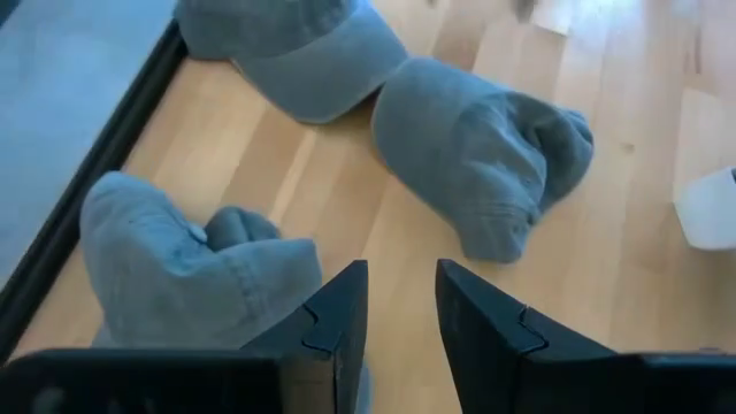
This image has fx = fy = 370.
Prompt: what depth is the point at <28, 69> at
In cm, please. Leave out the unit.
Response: 132.4

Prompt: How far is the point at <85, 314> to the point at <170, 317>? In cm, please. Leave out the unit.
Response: 15.1

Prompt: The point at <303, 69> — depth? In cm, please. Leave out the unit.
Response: 36.6

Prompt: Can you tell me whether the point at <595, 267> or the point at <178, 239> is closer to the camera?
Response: point at <178, 239>

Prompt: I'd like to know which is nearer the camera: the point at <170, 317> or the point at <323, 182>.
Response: point at <170, 317>

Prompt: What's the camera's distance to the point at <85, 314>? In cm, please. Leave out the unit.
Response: 31.7

